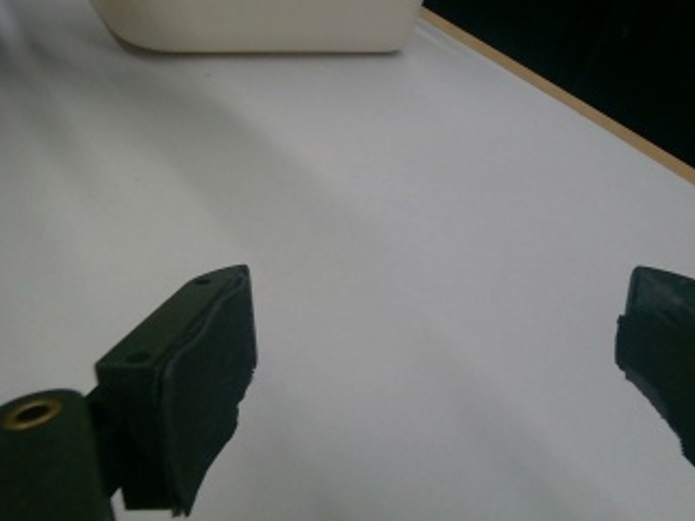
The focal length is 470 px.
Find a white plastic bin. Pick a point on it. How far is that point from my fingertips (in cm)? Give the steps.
Where the fingertips would meet: pixel (433, 296), depth ≈ 11.2 cm
White plastic bin: pixel (174, 27), depth ≈ 29.7 cm
Forward = object depth − fingertip depth = 29.7 − 11.2 = 18.5 cm
Right of the fingertips ≈ -14.9 cm
Down from the fingertips ≈ -15.7 cm
Distance = √(forward² + right² + down²) = √(18.5² + (-14.9)² + (-15.7)²) = 28.5 cm
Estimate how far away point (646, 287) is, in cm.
8.8
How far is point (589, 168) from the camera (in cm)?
35.2
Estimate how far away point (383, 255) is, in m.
0.23
